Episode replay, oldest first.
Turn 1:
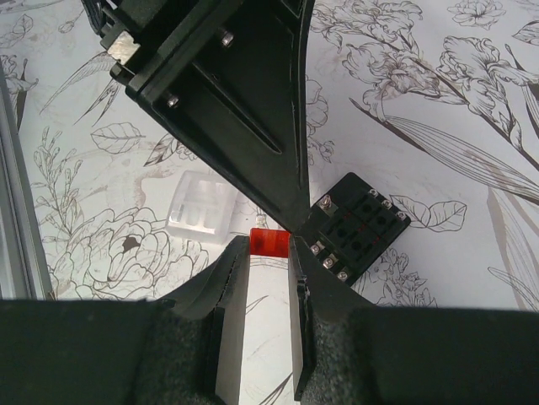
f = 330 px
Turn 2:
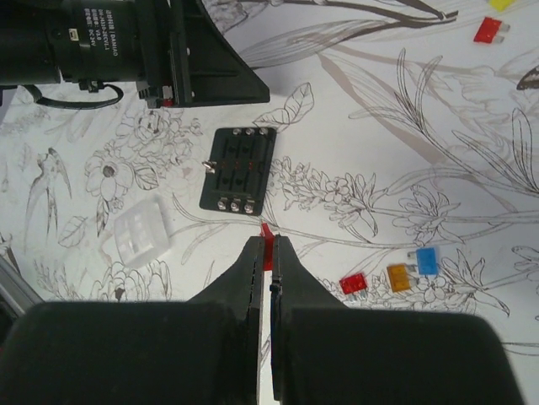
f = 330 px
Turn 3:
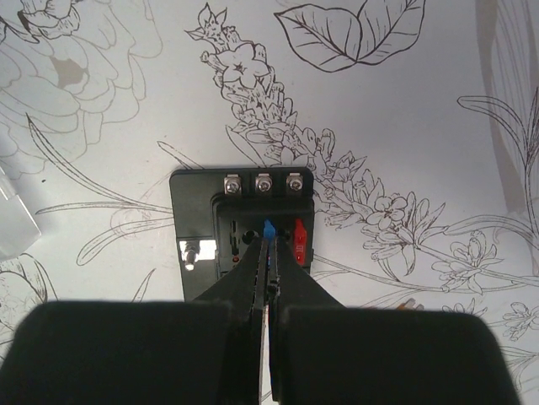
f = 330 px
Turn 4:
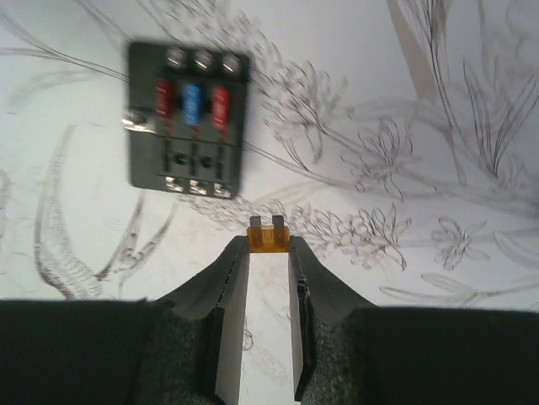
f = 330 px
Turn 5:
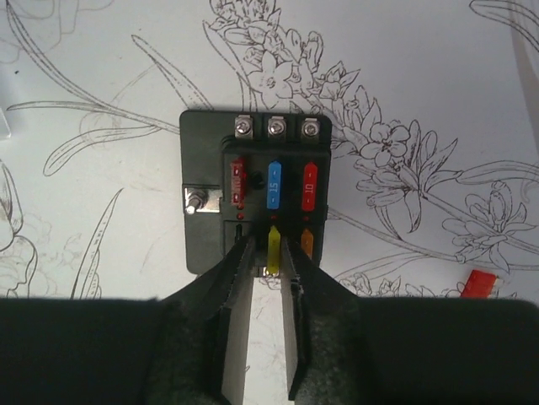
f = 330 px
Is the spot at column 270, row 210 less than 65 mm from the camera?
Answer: No.
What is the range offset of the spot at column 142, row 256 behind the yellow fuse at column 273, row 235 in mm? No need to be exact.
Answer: 37 mm.
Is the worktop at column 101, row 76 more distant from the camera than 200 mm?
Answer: No.
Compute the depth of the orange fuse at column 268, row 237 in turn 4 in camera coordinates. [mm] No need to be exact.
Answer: 143 mm.
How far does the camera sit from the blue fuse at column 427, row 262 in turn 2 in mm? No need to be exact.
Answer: 235 mm.
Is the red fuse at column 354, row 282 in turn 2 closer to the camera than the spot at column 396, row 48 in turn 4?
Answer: No.
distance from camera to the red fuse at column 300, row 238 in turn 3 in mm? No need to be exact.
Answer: 159 mm.
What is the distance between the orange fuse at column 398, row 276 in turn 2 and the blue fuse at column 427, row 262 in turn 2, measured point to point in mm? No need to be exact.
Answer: 23 mm.
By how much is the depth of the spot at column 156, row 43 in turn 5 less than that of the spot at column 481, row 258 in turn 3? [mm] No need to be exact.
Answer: 60 mm.
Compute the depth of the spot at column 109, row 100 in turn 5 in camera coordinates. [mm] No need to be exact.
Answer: 155 mm.
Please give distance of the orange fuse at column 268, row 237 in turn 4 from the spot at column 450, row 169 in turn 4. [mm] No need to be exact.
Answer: 129 mm.
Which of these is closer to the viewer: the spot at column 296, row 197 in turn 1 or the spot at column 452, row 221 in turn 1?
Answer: The spot at column 296, row 197 in turn 1.
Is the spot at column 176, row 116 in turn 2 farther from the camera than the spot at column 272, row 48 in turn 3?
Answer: Yes.
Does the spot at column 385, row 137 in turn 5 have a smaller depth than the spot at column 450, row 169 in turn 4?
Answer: Yes.
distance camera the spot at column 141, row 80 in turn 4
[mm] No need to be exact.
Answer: 186 mm.
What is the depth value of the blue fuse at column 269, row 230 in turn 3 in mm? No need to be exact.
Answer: 154 mm.
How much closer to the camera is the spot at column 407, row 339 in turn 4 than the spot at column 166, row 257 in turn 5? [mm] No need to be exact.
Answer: 149 mm.
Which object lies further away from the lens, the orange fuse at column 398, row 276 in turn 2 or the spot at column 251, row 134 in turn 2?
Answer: The spot at column 251, row 134 in turn 2.
